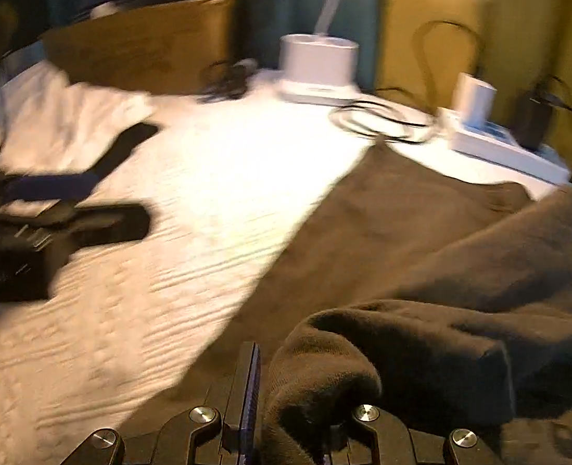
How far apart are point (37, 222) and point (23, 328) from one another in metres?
0.13

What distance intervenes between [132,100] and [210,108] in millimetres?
88

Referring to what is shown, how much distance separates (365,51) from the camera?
37.0cm

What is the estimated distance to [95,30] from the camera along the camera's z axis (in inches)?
11.61

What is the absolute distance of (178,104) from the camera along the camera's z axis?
1.116 feet

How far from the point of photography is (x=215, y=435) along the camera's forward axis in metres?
0.07

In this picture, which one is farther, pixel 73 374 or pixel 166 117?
pixel 166 117

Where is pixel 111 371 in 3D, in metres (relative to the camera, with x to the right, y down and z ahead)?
(-0.096, 0.073, 0.143)

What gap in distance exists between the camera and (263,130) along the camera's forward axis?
0.30 m

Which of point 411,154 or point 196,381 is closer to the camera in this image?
point 196,381

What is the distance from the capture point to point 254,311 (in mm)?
162

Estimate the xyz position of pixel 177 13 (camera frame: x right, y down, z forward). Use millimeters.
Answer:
(-121, -256, 289)

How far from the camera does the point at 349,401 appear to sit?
0.08 meters

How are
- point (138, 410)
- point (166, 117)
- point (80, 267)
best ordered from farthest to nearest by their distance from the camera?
point (166, 117) > point (80, 267) > point (138, 410)

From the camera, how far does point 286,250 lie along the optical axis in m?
0.20

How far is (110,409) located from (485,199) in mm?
301

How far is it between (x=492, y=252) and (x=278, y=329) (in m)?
0.12

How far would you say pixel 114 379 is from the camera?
14.0 centimetres

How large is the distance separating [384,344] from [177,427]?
7.1 cm

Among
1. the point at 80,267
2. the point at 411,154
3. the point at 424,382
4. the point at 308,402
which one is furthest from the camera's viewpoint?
the point at 411,154

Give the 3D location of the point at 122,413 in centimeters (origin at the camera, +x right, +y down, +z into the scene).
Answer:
(-8.4, 9.0, 12.8)

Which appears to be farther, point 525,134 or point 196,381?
point 525,134

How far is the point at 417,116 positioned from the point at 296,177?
196mm
